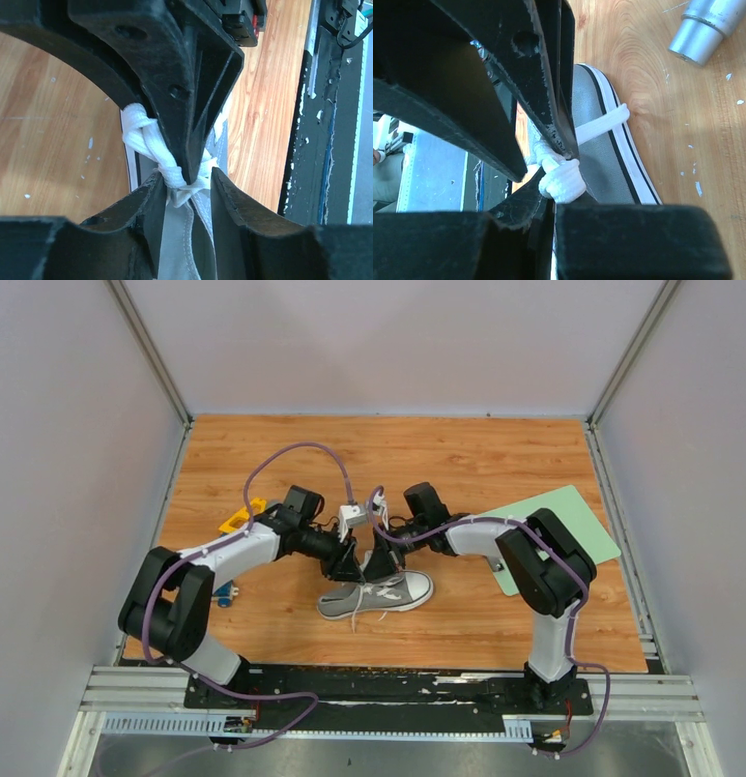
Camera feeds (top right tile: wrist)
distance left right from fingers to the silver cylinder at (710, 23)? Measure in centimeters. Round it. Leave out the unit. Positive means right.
9
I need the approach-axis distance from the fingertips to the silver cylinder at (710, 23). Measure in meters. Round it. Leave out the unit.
0.06
